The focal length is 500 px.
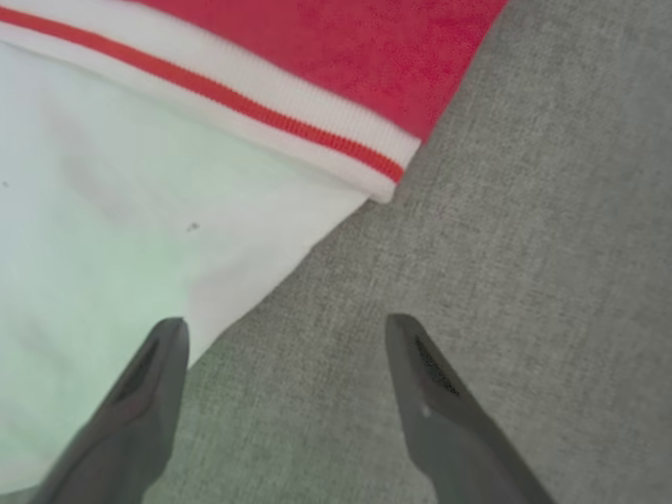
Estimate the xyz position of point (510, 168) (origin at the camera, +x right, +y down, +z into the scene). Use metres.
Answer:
(0.040, -0.020, 0.120)

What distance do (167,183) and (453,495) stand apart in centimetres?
8.8

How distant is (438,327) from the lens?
0.122m

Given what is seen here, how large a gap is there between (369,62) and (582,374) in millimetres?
90

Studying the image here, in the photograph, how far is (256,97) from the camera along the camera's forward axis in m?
0.117

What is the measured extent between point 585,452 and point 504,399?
24 mm

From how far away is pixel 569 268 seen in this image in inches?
4.81

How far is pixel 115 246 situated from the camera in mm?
116

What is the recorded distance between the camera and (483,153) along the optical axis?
12.0cm

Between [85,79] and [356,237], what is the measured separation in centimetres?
7.7

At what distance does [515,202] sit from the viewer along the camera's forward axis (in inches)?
4.76

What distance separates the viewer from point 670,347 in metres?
0.124

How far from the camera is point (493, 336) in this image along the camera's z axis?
0.122m

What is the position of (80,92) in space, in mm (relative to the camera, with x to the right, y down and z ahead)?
(-63, -39, 118)

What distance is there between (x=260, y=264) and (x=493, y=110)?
0.065 m

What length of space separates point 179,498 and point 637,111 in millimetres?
145

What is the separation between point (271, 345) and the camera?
0.399 ft

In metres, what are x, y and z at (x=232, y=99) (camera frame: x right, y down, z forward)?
(-0.025, -0.036, 0.117)
